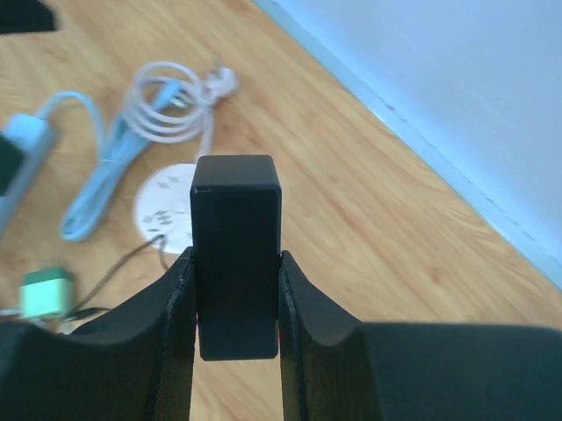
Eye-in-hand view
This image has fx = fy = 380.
- measured depth of the point at <551, 312> (centimetres): 40
- depth gap the point at <140, 27> vs the point at <164, 381> (centimetres): 42
- the point at <403, 124> distance to camera (centimetres): 48
- measured depth of the point at <291, 331> (centimetres): 10
